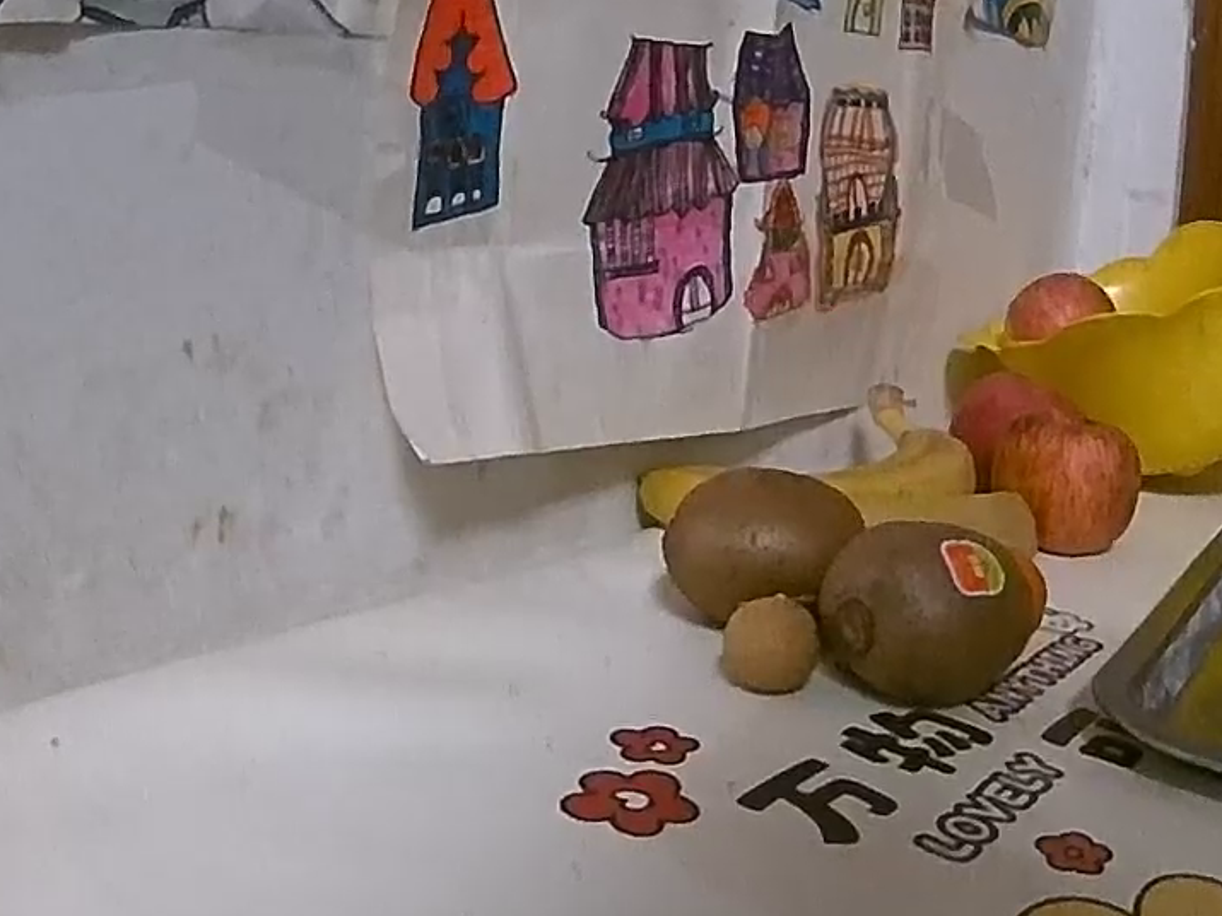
Prompt: how wide is the brown kiwi located at <923, 609>, more than 10 centimeters? Write 1 for yes and 0 for no.
Response: 0

Prompt: closer to camera: the yellow bowl or the brown kiwi located at <923, 609>?
Response: brown kiwi

Prompt: Straight-line distance, the yellow bowl located at <1217, 347> to the brown kiwi located at <923, 609>, in cm? Leave out the unit.
Response: 32.1

Prompt: The apple located at <1075, 470> — depth, in cm? Leave out the unit.
Response: 48.9

